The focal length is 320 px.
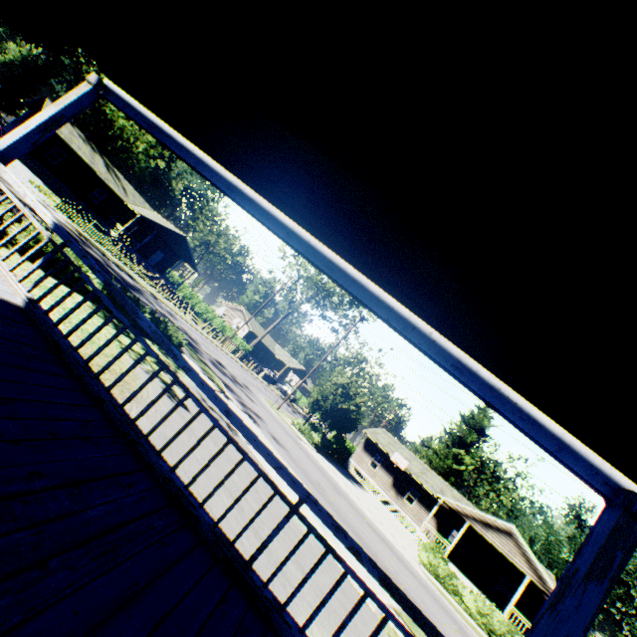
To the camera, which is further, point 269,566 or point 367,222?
point 269,566

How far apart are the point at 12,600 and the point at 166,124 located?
6.29 metres

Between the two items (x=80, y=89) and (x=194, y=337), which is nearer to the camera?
(x=80, y=89)

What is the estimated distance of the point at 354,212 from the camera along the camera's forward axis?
330cm

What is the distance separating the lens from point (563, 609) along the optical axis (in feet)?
9.70

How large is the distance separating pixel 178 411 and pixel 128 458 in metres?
5.85

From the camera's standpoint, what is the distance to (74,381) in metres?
3.91

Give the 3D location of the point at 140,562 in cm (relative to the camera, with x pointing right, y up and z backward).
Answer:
(-140, -192, -250)

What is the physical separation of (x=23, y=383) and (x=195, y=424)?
6.52 metres

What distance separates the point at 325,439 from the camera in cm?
3177

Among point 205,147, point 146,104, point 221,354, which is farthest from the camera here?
point 221,354

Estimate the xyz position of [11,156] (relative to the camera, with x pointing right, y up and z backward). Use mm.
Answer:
(-5381, 2835, -5582)

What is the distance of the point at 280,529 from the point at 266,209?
416 centimetres

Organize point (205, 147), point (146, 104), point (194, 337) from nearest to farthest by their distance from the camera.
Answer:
point (205, 147), point (146, 104), point (194, 337)

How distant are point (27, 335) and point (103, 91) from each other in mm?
4897

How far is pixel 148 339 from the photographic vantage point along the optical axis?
13.0 meters

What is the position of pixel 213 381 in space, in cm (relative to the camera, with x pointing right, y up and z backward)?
(-524, -315, -1590)

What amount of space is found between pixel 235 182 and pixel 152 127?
2030 millimetres

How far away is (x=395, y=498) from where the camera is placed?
34.3m

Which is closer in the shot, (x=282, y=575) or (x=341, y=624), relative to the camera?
(x=341, y=624)

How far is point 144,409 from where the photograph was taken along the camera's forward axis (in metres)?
3.92

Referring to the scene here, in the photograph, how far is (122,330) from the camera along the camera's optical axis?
4.29 metres

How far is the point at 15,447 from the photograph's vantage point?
8.09ft
